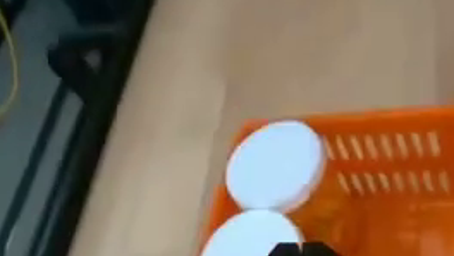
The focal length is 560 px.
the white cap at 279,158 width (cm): 4.5
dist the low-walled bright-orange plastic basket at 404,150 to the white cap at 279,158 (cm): 5.7
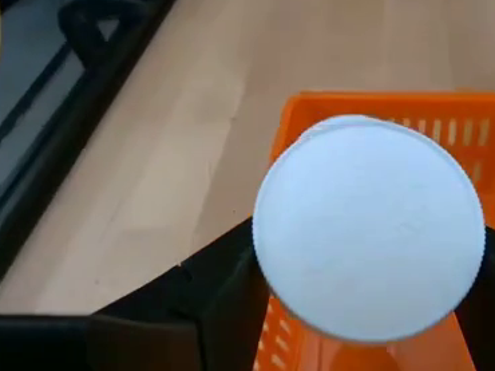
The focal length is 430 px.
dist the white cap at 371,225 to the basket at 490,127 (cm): 12.9
